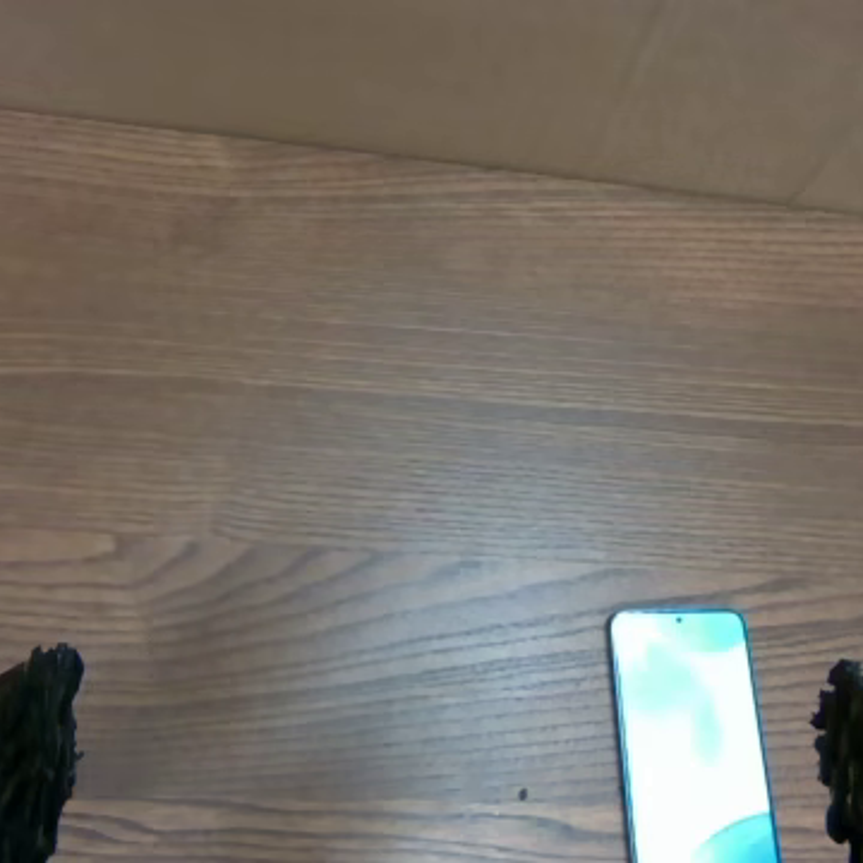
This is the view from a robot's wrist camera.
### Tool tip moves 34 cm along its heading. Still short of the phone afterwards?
No.

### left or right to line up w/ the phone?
Right.

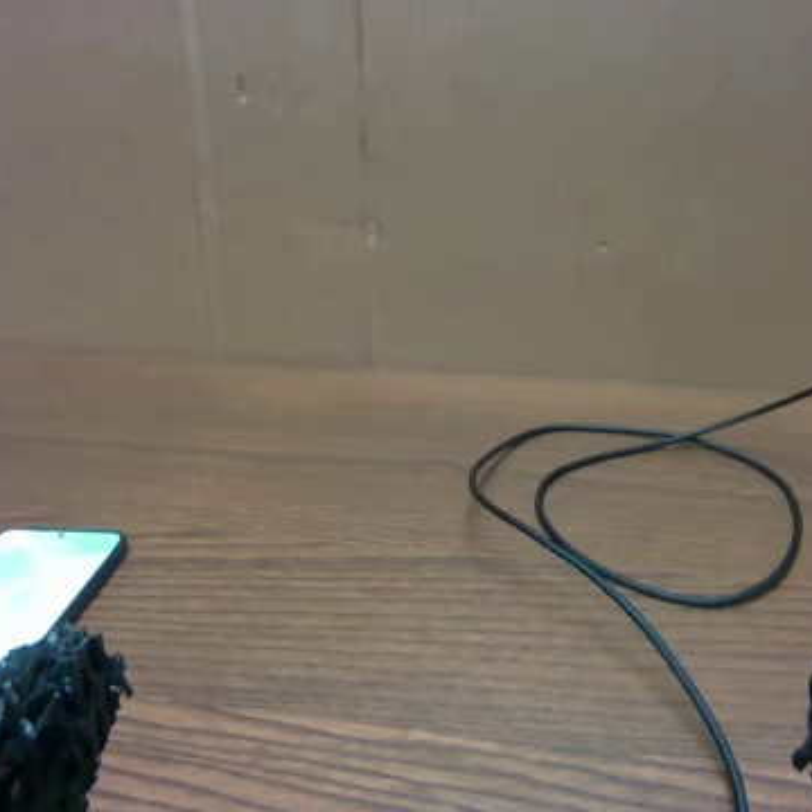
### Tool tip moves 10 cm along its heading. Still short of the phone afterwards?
Yes.

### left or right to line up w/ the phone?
Left.

